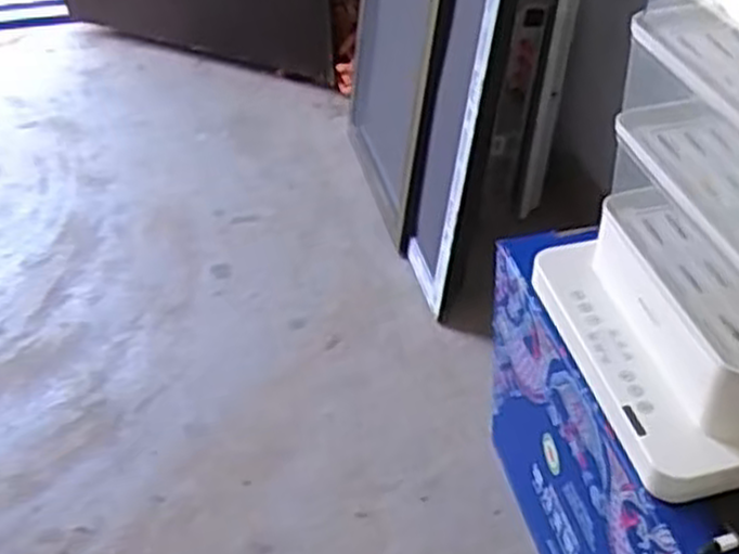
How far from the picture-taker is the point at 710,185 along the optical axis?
0.737m

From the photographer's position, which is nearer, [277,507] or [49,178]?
[277,507]

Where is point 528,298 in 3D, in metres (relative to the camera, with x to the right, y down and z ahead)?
(0.175, 0.024, 0.922)

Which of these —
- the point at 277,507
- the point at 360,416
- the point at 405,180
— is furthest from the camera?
the point at 405,180

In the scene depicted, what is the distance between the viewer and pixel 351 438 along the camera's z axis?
1.246 m

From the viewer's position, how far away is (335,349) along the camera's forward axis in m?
1.400

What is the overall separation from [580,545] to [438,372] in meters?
0.452

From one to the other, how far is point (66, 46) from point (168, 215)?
2.953 feet

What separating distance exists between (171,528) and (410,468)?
1.069 feet

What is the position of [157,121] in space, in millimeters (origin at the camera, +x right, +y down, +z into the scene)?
(-482, -355, 2050)

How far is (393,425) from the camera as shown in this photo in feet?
4.118

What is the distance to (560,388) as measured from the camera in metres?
0.850

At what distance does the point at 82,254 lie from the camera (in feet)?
5.395

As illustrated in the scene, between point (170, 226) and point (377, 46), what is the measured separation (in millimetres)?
630

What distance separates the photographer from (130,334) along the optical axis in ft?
4.767

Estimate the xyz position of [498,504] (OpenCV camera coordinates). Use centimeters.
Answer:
(17.8, 31.1, 114.5)

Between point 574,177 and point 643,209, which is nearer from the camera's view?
point 643,209

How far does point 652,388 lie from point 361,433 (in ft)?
1.942

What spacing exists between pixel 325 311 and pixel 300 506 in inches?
15.82

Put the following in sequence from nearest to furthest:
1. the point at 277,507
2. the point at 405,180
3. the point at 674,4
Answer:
1. the point at 674,4
2. the point at 277,507
3. the point at 405,180

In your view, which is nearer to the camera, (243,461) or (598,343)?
(598,343)

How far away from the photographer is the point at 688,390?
0.703 meters

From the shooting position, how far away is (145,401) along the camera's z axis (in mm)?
1349
